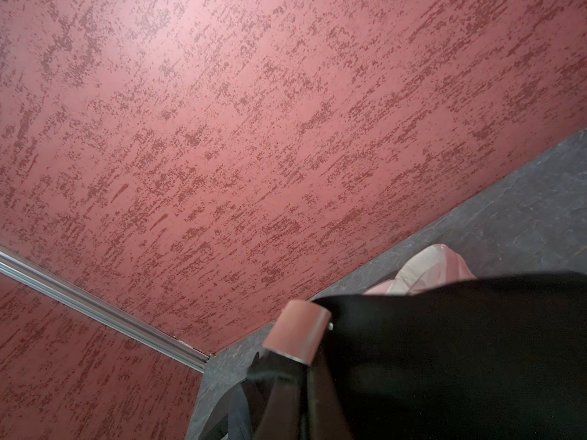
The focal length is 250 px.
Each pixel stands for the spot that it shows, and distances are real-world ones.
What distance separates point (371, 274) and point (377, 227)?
0.326 ft

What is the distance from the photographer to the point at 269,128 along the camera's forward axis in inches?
16.73

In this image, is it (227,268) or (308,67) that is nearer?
(308,67)

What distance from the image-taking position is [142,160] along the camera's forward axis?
46.6 centimetres

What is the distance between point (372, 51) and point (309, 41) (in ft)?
0.313

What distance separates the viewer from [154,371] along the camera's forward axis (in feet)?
2.447

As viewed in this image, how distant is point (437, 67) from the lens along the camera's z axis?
0.365 metres

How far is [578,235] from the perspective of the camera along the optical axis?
0.328 meters

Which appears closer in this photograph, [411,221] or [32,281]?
[411,221]

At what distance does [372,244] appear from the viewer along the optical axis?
562mm

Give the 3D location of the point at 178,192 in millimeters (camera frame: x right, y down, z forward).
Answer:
(-228, -52, 503)

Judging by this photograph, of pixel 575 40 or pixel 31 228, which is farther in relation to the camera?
pixel 31 228

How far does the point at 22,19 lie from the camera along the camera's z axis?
1.171ft

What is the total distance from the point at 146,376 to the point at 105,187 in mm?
520

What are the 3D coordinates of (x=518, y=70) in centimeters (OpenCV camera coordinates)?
(35.1, -21.8, 36.3)

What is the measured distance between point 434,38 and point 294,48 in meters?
0.206

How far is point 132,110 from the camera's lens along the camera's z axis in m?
0.418
